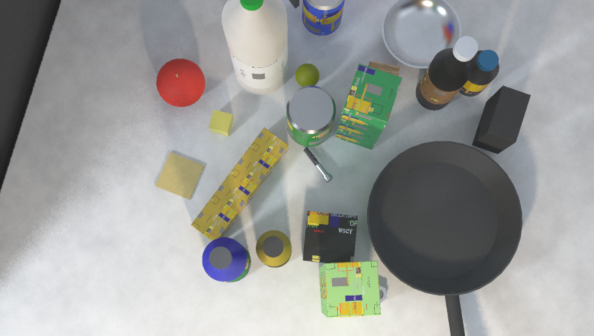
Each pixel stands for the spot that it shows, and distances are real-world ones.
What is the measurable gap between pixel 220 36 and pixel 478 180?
1.586 feet

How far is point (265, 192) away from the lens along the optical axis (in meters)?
1.168

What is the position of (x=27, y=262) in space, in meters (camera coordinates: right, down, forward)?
(-0.426, 0.150, 1.147)

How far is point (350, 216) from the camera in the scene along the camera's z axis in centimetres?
113.4

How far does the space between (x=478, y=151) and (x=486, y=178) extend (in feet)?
0.169

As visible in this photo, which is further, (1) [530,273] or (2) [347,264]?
(1) [530,273]

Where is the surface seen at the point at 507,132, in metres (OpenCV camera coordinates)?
(0.314, -0.053, 1.084)

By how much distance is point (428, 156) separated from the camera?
1.159 meters

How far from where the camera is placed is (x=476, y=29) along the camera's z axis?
3.984 ft

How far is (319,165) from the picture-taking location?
116.2cm

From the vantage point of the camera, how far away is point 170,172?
116.8cm

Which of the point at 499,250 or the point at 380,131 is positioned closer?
the point at 380,131

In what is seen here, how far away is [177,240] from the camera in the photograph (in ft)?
3.786

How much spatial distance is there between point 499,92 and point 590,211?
253 mm

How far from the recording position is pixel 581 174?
46.26 inches

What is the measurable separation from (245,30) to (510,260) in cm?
53.2

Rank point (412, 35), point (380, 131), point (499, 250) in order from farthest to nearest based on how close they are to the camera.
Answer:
1. point (412, 35)
2. point (499, 250)
3. point (380, 131)

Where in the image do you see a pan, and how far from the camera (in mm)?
[445,221], 1157 mm
